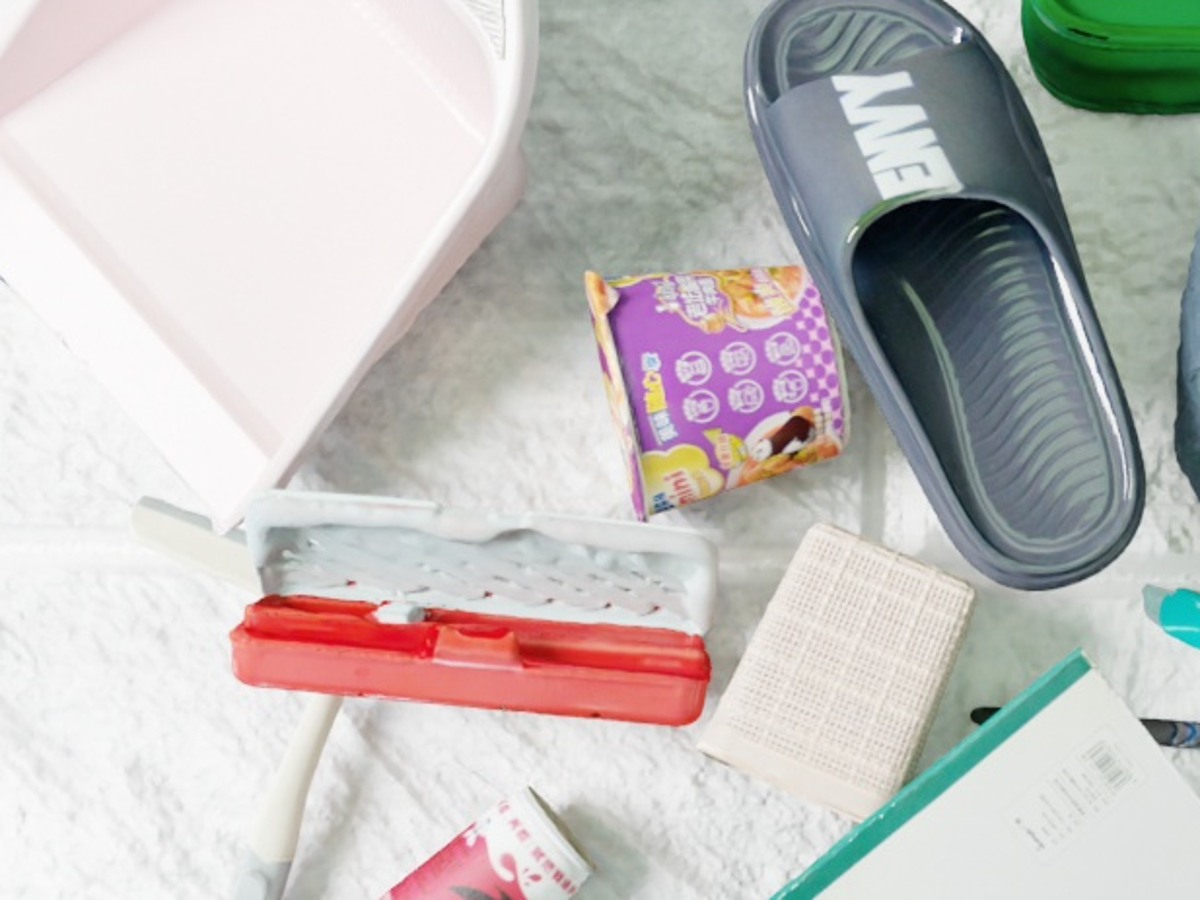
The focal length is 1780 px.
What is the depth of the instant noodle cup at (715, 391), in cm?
77.6
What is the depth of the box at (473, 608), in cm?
76.9
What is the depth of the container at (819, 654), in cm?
77.4
